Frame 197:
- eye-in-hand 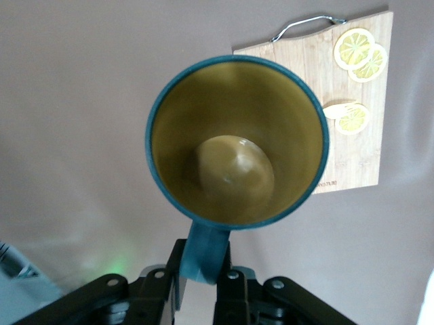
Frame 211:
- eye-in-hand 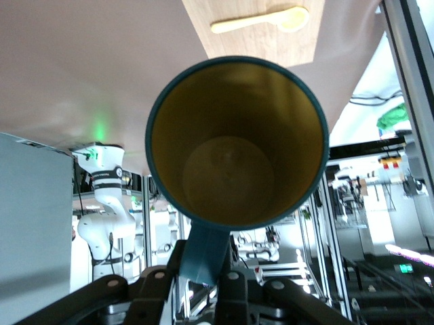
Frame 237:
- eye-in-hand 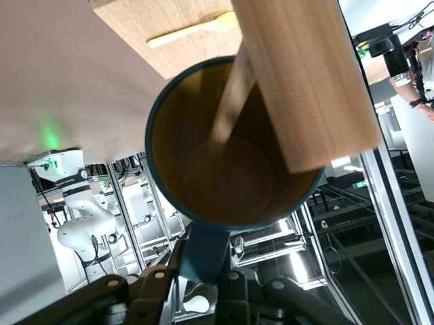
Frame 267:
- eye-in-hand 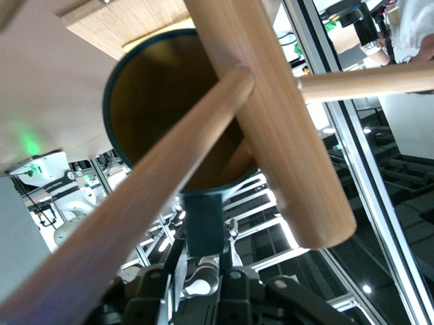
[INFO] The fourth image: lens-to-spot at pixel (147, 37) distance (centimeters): 47.7
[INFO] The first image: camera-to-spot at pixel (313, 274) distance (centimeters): 75.6
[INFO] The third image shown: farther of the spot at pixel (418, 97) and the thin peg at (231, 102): spot at pixel (418, 97)
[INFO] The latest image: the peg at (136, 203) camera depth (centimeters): 5.3
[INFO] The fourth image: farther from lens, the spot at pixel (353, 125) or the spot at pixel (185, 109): spot at pixel (353, 125)
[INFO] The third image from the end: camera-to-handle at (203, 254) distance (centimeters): 12.3
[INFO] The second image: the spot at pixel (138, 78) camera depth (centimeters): 66.3
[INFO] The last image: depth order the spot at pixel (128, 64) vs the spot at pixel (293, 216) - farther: spot at pixel (128, 64)
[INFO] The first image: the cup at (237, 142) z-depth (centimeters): 20.8
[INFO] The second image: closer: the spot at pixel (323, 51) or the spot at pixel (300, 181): spot at pixel (300, 181)
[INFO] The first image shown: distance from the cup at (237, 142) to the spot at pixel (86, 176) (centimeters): 52.1
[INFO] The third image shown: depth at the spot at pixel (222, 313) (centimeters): 8.7
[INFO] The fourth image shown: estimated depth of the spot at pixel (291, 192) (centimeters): 8.5
